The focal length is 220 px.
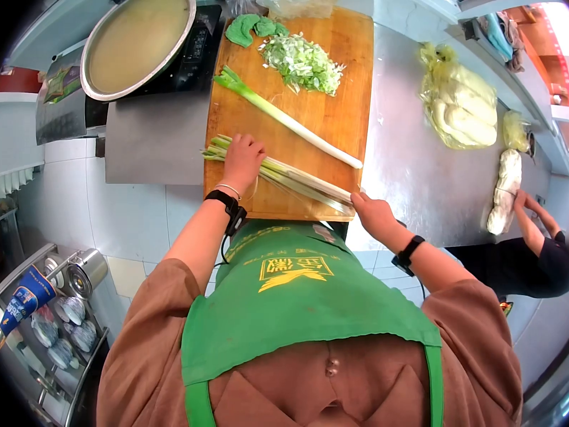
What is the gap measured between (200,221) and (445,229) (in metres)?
0.897

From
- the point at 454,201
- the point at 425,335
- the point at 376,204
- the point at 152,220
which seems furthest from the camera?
the point at 152,220

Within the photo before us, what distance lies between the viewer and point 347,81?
0.508 meters

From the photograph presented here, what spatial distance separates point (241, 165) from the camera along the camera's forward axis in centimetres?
45.4

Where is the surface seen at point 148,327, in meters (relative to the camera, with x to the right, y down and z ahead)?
(-0.168, 0.135, 0.200)

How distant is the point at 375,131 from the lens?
0.597 metres

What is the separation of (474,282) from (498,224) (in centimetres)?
94.7

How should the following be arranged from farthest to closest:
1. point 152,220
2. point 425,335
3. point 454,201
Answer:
point 152,220 → point 454,201 → point 425,335

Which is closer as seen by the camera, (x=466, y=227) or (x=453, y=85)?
(x=453, y=85)

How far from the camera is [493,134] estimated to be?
0.534 m

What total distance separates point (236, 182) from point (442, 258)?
1.456 feet

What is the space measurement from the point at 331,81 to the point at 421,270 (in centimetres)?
50.2

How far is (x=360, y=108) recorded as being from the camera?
0.535 metres

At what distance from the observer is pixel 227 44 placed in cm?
43.5

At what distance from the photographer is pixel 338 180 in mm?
586

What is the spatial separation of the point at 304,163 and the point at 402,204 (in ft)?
1.227

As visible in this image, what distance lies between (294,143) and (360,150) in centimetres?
18.6

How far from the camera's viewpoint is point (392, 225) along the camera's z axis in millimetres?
422

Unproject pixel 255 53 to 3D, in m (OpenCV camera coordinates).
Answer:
(-0.086, -0.418, 0.462)

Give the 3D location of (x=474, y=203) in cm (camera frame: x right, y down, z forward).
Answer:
(86.2, -4.6, 71.8)

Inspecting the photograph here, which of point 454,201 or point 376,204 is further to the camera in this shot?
point 454,201

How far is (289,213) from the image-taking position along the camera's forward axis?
1.963 feet

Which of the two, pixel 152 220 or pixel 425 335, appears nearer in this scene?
pixel 425 335
